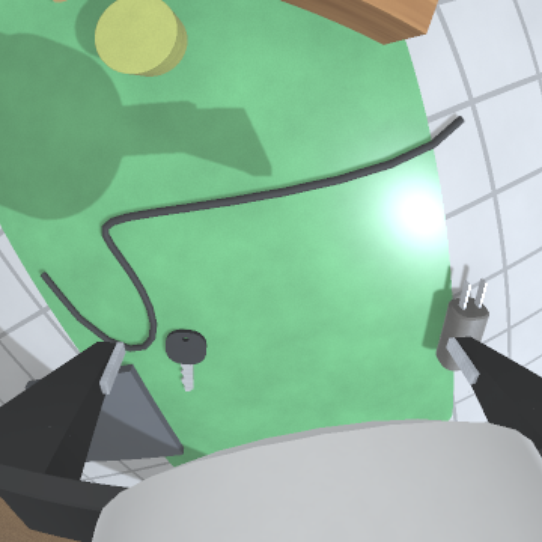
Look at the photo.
For the fingers to point right at the tile at <130, 423>, the wrist-cam view says move down.
For a straight-on approach to the cylinder at <140, 38>, shift the end effector 2.2 in left and 3.9 in up.
In the wrist camera view, aligning the jaws with the key at <185, 353> takes a move of 2.1 in left and 3.1 in down.
The approach-axis offset between the TCP and the tile at <130, 423> is 3.5 in.
Considering pixel <368, 208> and pixel <237, 59>, the one nearest the gripper tips turns out to be pixel <368, 208>.
The straight-line distance between the gripper tips and the charger at <462, 321> is 5.8 in.
